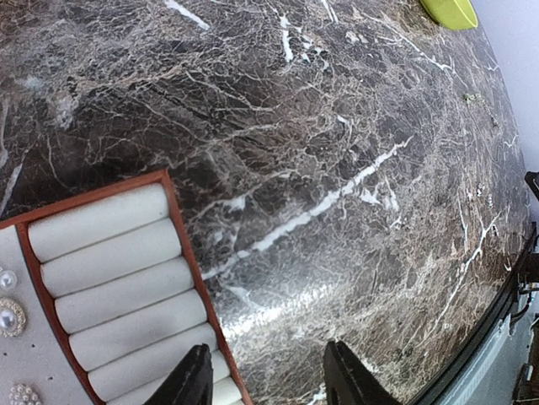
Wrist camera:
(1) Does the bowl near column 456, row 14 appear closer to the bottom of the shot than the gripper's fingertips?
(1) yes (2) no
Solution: 2
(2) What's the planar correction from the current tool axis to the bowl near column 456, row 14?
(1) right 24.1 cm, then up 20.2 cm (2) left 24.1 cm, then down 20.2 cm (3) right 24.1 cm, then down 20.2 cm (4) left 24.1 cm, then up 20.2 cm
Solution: 1
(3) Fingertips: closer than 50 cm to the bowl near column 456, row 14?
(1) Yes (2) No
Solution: 1
